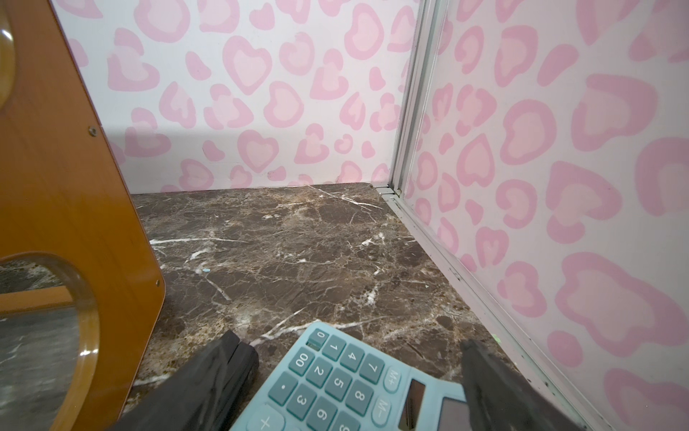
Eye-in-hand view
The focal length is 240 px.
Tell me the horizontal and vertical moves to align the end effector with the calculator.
left 0.5 cm, down 9.0 cm
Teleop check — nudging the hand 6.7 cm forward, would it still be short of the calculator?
nope
